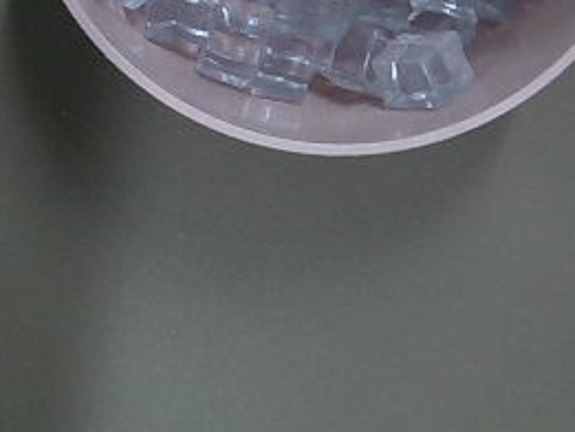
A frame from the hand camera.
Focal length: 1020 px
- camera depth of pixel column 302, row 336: 42 cm
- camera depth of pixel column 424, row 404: 42 cm
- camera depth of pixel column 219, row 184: 41 cm
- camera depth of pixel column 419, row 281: 42 cm
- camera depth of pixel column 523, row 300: 42 cm
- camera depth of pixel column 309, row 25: 35 cm
